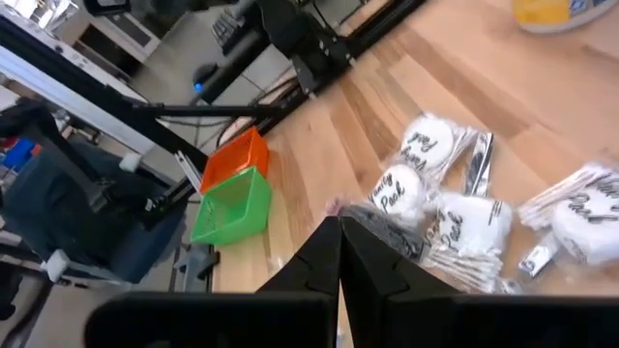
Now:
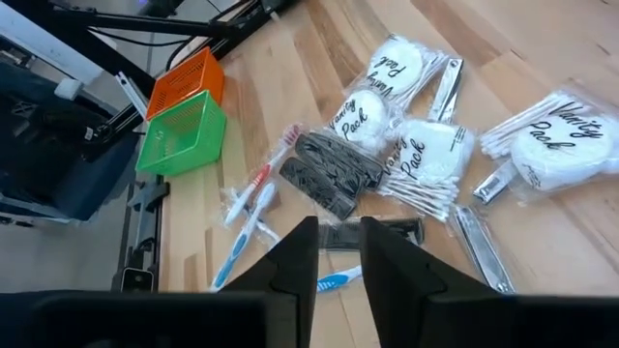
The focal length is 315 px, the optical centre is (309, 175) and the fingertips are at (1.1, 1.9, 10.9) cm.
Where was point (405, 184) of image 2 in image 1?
[447, 256]
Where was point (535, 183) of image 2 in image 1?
[581, 257]
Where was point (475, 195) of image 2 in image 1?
[520, 269]
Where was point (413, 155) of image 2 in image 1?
[452, 227]
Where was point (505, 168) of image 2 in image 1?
[548, 241]
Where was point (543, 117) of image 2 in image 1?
[579, 190]
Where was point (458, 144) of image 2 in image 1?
[496, 218]
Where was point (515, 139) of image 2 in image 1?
[553, 212]
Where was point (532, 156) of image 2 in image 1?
[573, 230]
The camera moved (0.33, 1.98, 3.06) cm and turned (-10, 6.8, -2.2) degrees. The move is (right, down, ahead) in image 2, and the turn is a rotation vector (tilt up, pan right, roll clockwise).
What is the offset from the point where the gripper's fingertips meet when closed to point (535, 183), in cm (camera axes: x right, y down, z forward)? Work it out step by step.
In image 1: (581, 257)
Lens distortion: small
Corrected for the turn = (581, 257) rotated by (10, -6.8, 2.2) degrees = (513, 204)
Shift in x = 513 − 535 = -22 px
Pixels from centre = 513 − 309 = 204 px
Depth = (focal length × move right − pixels from centre × move ahead) ÷ shift = (315 × 0.33 − 204 × 3.06) ÷ (-22) = (103.95 − 624.24) ÷ (-22) = -520.29 ÷ (-22) = 23.6 cm
Right of the camera ≈ 17.1 cm
Down from the camera ≈ 0.6 cm
From the fingertips = (right, down, depth) − fingertips = (17.1, 0.6, 23.6) − (1.1, 1.9, 10.9) = (16.0, -1.3, 12.7) cm
Between the fingers? no
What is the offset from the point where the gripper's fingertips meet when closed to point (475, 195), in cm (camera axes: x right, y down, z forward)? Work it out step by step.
In image 1: (520, 269)
Lens distortion: small
Corrected for the turn = (520, 269) rotated by (10, -6.8, 2.2) degrees = (461, 214)
Shift in y = 214 − 195 = 19 px
Pixels from centre = 214 − 175 = 39 px
Depth = (focal length × move down − pixels from centre × move ahead) ÷ shift = (315 × 1.98 − 39 × 3.06) ÷ 19 = (623.7 − 119.34) ÷ 19 = 504.36 ÷ 19 = 26.5 cm
Right of the camera = (x − centre x) × depth ÷ focal length = (475 − 309) × 26.5 ÷ 315 = 14.0 cm
Down from the camera = (y − centre y) × depth ÷ focal length = (195 − 175) × 26.5 ÷ 315 = 1.7 cm
From the fingertips = (right, down, depth) − fingertips = (14.0, 1.7, 26.5) − (1.1, 1.9, 10.9) = (12.9, -0.2, 15.6) cm
Between the fingers? no
